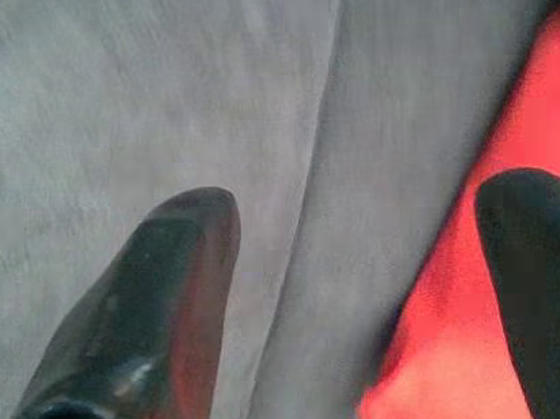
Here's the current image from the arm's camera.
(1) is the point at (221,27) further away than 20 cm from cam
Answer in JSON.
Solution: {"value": true}
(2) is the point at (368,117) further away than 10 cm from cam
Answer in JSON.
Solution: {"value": true}
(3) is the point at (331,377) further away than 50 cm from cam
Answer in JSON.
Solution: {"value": false}
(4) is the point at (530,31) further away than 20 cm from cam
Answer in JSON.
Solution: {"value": true}
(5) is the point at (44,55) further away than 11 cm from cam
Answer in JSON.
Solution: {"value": true}
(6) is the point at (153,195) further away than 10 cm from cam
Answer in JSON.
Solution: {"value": true}
